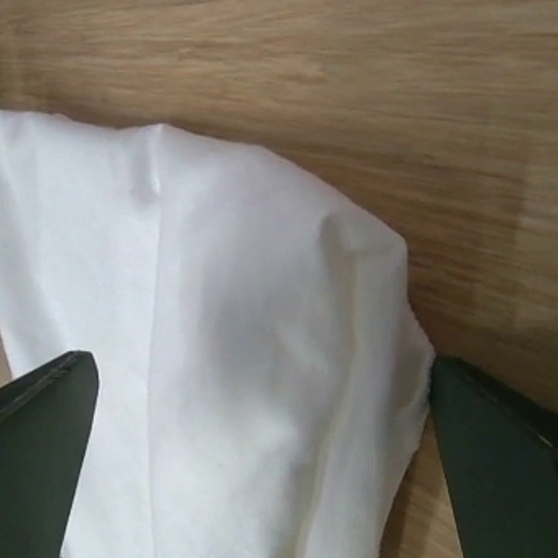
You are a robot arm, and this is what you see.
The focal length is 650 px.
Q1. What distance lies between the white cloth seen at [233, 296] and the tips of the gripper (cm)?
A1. 1.8

